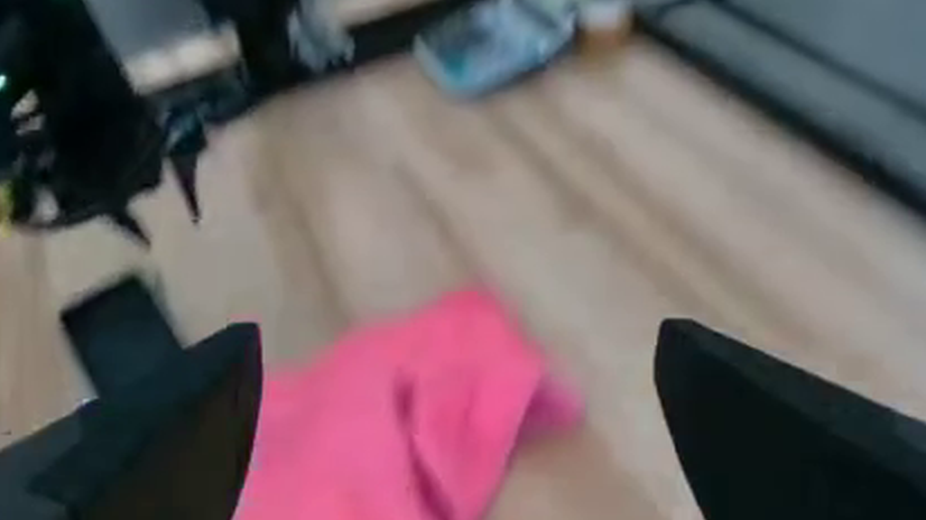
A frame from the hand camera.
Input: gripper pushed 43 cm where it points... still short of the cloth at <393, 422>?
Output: No.
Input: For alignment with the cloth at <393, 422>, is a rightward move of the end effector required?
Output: No.
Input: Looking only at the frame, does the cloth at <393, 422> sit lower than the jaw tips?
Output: Yes.
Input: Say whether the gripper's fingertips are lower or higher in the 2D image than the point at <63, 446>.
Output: Higher.
